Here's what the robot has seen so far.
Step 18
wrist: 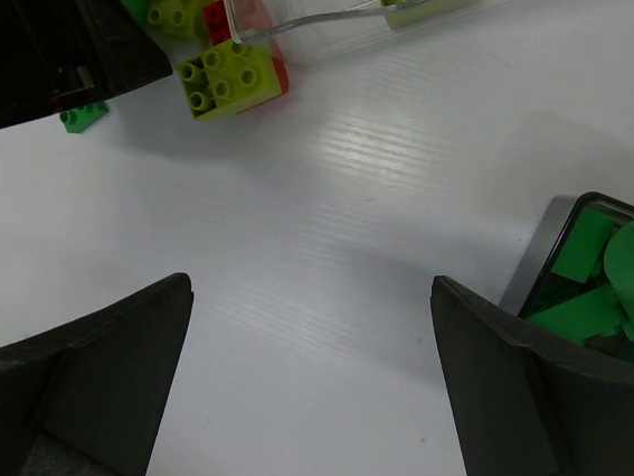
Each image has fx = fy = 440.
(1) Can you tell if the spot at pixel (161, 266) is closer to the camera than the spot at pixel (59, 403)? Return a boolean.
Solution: false
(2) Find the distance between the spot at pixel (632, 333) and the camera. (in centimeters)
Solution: around 17.8 centimeters
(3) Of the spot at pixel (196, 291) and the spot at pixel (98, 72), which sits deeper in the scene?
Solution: the spot at pixel (196, 291)
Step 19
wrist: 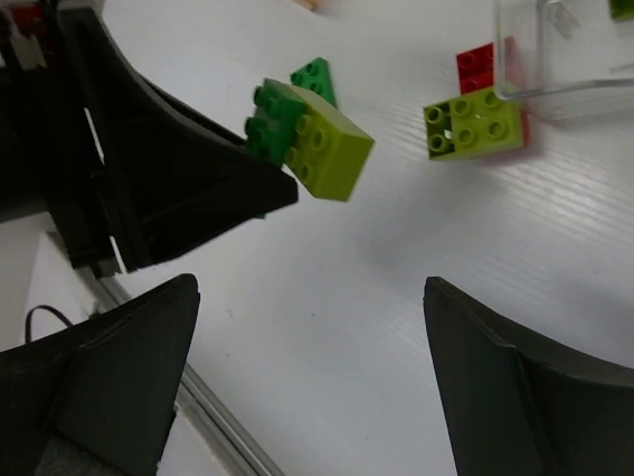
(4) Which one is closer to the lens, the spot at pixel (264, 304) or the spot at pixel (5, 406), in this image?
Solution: the spot at pixel (5, 406)
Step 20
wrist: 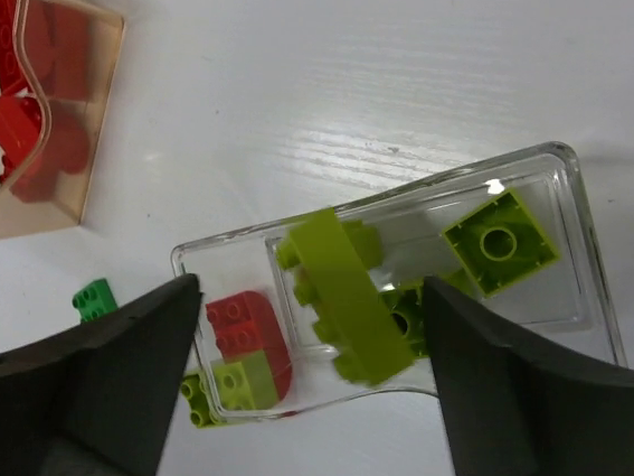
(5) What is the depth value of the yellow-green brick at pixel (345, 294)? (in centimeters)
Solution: around 17.5 centimeters
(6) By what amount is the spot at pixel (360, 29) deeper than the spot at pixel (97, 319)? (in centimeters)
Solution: around 10.1 centimeters
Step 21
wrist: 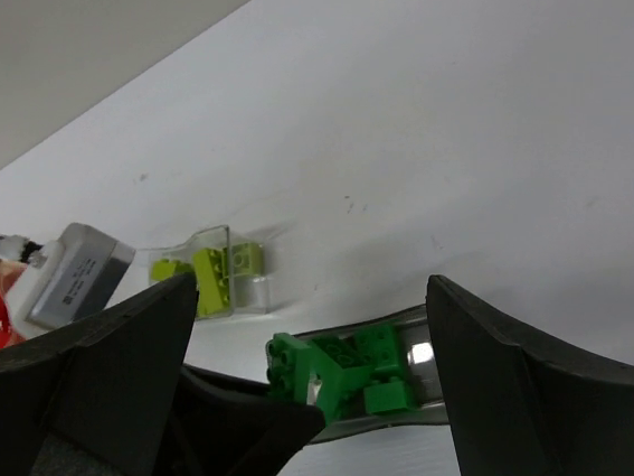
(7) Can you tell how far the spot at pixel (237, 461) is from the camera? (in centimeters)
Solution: around 22.6 centimeters
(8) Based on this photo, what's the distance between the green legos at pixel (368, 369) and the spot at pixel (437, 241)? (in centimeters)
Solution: around 12.1 centimeters
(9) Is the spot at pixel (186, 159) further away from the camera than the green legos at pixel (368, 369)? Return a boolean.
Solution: true
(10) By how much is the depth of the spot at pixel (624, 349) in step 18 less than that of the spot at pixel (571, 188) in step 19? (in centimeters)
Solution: 3.7 centimeters
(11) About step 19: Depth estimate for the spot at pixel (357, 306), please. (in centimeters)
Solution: around 32.3 centimeters
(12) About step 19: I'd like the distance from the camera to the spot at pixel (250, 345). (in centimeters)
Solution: around 39.5 centimeters
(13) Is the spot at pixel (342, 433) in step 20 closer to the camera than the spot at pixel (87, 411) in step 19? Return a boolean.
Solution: false
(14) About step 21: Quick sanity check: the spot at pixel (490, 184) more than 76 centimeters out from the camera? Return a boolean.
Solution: false
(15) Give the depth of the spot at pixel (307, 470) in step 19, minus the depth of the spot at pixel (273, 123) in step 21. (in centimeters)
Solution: -11.4 centimeters
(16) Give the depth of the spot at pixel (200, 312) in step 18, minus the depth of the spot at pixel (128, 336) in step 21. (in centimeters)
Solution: 19.8 centimeters
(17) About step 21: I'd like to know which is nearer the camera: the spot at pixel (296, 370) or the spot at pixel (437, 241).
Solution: the spot at pixel (296, 370)
